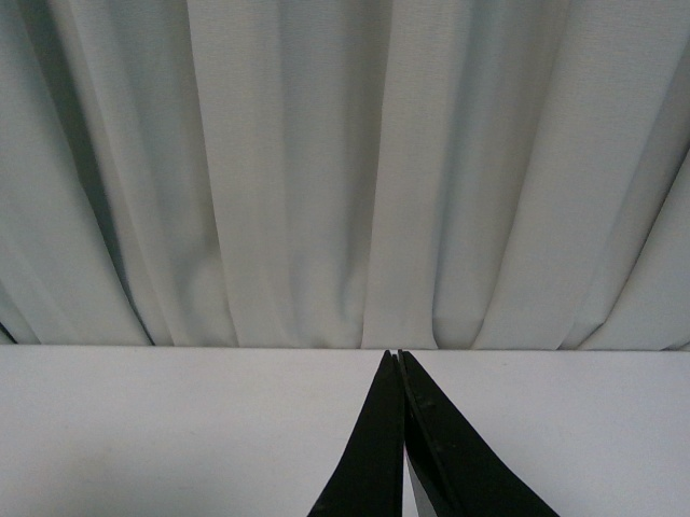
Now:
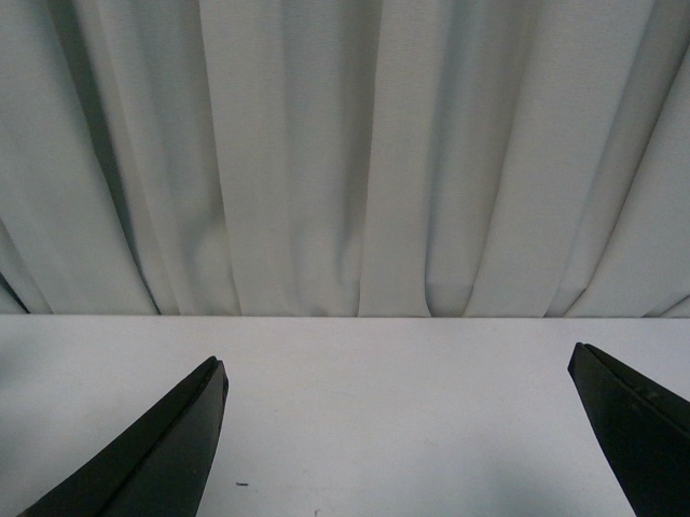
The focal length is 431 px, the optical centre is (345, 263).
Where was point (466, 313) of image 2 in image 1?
[475, 346]
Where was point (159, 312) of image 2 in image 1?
[151, 343]
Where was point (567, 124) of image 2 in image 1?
[591, 157]
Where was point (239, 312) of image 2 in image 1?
[236, 344]
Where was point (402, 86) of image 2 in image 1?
[412, 117]
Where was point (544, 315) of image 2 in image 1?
[559, 347]
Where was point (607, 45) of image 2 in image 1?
[638, 75]
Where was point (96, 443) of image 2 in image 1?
[80, 497]
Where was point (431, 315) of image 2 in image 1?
[438, 347]
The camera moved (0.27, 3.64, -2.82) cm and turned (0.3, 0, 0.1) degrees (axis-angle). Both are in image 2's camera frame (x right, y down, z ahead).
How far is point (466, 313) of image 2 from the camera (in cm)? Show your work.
Same point in image 1: (475, 346)
Lens distortion: small
Corrected for the turn = (475, 346) rotated by (-0.3, 0, -0.1) degrees = (475, 348)
Disparity in y = 348 - 313 = 35 px
Pixels from centre = 348 - 263 = 85 px
Depth = (focal length * move down - pixels from centre * move ahead) / disparity = (431 * 3.64 - 85 * (-2.82)) / 35 = (1568.84 - (-239.7)) / 35 = 1808.54 / 35 = 51.7 cm
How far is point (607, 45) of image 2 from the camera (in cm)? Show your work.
Same point in image 1: (638, 75)
Lens distortion: small
Corrected for the turn = (638, 75) rotated by (-0.3, 0, -0.1) degrees = (637, 77)
Disparity in y = 77 - 45 = 32 px
Pixels from centre = 77 - 263 = -186 px
Depth = (focal length * move down - pixels from centre * move ahead) / disparity = (431 * 3.64 - (-186) * (-2.82)) / 32 = (1568.84 - 524.52) / 32 = 1044.32 / 32 = 32.6 cm
